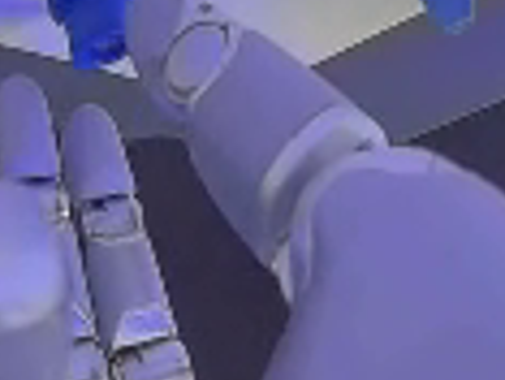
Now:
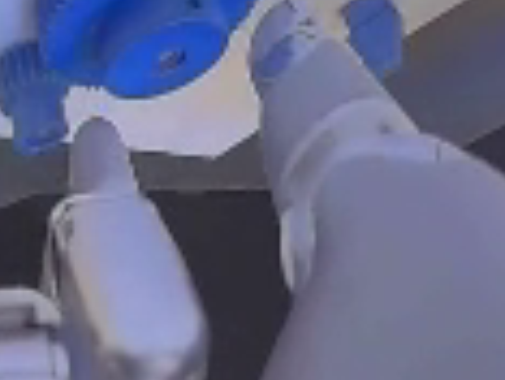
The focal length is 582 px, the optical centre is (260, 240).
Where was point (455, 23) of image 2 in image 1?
out of view
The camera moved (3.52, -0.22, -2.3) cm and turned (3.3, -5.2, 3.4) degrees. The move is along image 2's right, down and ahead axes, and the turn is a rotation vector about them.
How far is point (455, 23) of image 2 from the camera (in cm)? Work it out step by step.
In image 1: out of view, so can't triangulate
Estimated depth: about 27.6 cm
